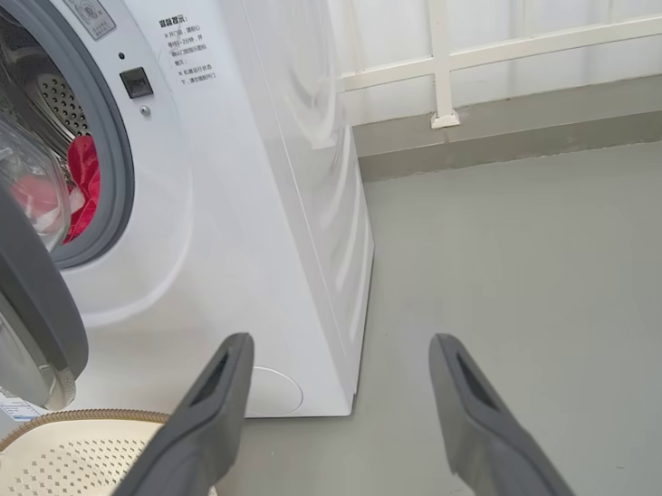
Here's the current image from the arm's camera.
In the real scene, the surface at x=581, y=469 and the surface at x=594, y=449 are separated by 30 millimetres, point to point.
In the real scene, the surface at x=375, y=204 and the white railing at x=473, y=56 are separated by 420 millimetres, point to point.
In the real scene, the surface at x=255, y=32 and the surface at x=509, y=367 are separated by 514 millimetres, point to point.
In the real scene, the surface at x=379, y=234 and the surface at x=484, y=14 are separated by 592 millimetres, point to point.
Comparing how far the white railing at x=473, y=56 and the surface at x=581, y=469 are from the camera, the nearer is the surface at x=581, y=469.
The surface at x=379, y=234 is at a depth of 953 millimetres.
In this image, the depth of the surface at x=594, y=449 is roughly 482 millimetres.
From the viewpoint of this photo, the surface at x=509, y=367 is 603 millimetres away.
